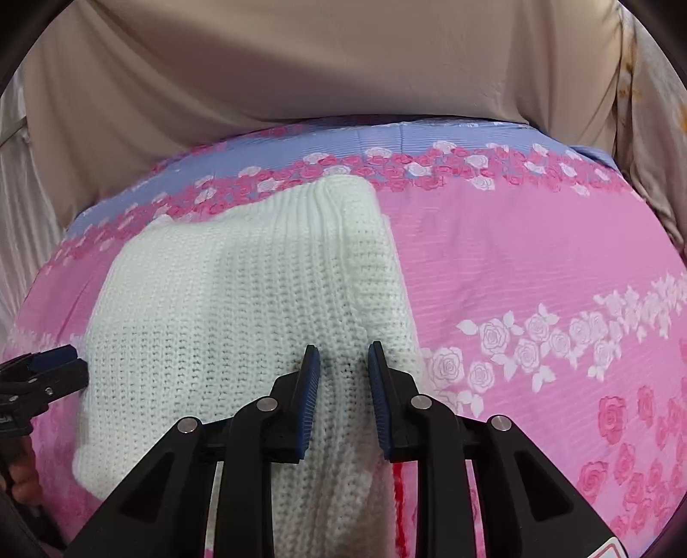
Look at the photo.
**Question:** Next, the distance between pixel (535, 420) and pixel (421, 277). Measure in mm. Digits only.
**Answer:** 134

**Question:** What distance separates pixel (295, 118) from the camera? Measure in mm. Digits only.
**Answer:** 490

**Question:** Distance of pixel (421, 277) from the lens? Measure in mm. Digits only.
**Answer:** 198

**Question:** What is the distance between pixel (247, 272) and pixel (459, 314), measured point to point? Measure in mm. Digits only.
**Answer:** 139

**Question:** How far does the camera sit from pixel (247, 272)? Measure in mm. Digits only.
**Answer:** 146

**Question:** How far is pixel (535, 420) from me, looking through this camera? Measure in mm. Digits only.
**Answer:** 116

